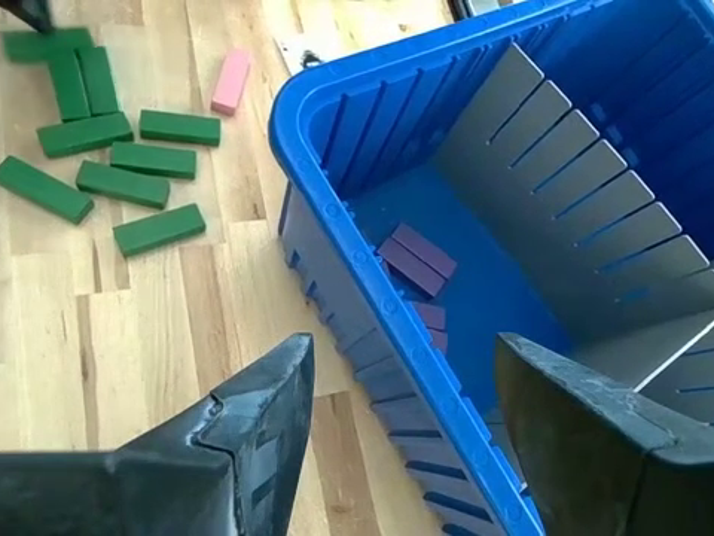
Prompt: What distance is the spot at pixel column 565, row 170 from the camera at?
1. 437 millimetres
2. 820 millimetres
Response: 1

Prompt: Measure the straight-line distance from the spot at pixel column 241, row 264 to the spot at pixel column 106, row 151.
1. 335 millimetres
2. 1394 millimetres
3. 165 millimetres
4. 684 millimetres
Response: 3

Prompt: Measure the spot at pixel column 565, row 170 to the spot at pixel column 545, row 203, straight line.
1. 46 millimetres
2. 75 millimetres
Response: 1

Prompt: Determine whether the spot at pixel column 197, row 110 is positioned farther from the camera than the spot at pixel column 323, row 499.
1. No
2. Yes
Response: 2

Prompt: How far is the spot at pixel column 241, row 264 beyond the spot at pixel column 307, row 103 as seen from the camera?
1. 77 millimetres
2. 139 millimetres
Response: 2

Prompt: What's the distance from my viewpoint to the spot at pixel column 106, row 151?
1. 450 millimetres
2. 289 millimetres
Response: 1

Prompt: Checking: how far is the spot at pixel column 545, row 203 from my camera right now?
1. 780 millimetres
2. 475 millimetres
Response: 2

